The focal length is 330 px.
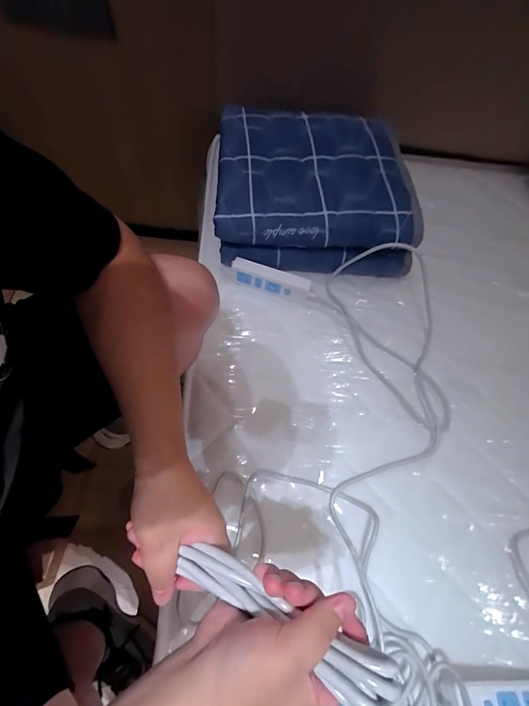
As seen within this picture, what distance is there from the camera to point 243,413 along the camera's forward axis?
1.962ft

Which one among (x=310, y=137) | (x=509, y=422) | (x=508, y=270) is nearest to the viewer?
(x=509, y=422)

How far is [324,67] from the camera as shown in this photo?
527 millimetres

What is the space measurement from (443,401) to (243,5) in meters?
0.746

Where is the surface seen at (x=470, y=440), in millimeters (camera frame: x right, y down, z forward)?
(381, 162, 607)

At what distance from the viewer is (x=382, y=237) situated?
0.668 meters

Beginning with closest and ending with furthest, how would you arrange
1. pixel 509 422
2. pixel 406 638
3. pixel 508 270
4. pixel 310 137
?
pixel 406 638
pixel 509 422
pixel 310 137
pixel 508 270

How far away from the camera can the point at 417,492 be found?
1.833ft

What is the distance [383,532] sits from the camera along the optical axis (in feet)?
1.768

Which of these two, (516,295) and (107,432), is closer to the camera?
(107,432)

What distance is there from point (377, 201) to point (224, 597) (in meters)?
0.670

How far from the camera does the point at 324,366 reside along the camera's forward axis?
2.136 ft

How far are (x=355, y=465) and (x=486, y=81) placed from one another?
74.1 cm

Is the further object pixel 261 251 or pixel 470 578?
pixel 261 251

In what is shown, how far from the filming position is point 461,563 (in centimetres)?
51.9

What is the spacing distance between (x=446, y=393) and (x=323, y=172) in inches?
20.26

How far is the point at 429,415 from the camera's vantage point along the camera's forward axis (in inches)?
24.28

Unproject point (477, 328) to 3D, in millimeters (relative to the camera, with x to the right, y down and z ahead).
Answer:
(465, -53, 718)

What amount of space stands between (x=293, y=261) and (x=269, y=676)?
2.139 feet

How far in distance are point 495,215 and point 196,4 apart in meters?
0.838

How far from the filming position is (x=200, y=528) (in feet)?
0.907

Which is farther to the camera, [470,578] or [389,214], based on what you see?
[389,214]

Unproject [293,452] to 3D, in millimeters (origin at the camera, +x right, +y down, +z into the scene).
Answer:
(51, 175, 574)
